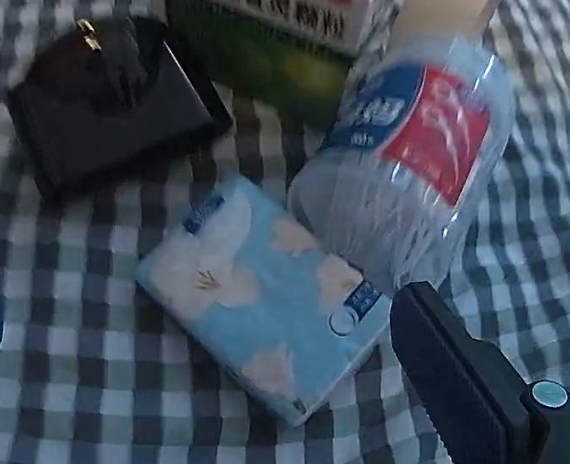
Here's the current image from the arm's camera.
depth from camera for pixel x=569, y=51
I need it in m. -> That's 0.28 m.
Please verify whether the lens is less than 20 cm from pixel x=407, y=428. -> yes
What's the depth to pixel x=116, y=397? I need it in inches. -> 6 in or so.
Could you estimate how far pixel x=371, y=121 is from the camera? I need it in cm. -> It's 16 cm away.
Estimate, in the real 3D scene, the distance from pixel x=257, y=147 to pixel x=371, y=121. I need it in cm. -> My estimate is 6 cm.
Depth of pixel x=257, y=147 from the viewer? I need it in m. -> Pixel x=257, y=147 sits about 0.21 m away.
